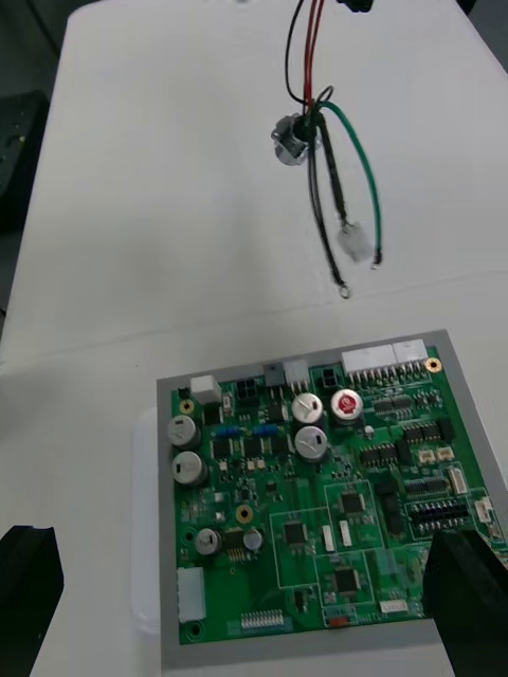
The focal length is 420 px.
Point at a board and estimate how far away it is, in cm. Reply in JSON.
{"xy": [256, 532], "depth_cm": 22.2}
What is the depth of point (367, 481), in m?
0.233
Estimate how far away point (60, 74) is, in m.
0.812
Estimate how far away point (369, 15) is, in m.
0.712
